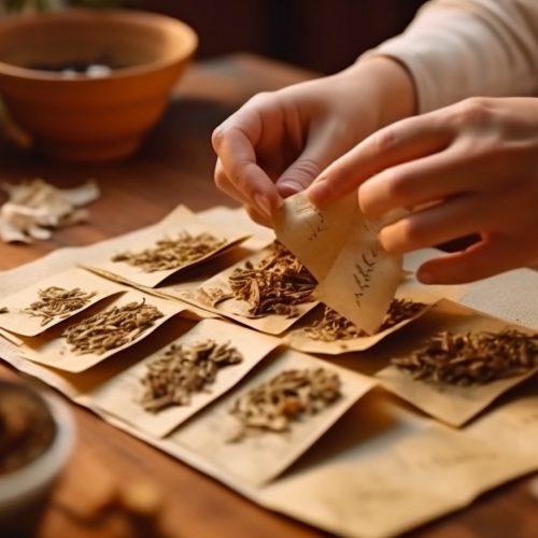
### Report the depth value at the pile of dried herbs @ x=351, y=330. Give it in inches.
The pile of dried herbs @ x=351, y=330 sits 30.8 in from the camera.

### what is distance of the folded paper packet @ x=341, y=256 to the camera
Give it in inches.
From the lens, the folded paper packet @ x=341, y=256 is about 31.0 in away.

